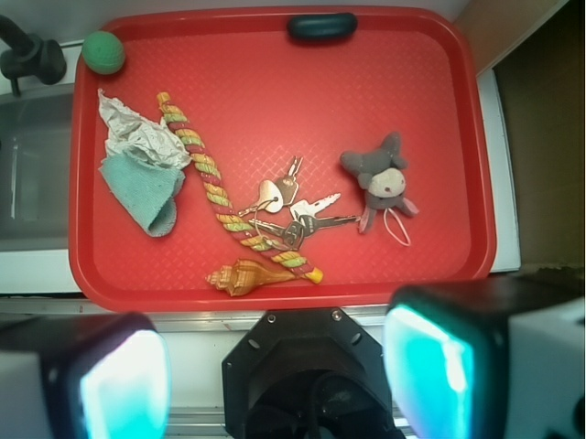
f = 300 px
If I'm looking through this camera, how far away is point <137, 113> (centimeters)?
28.8 centimeters.
How much distance separates the camera from point <135, 26> (centimeters)?
29.6 centimeters.
So how far away from us is point <71, 305> in this picture (centimeters)?
29.2 centimeters.
How far back from the lens is point <208, 325> (centimeters)?
28.9 centimeters.
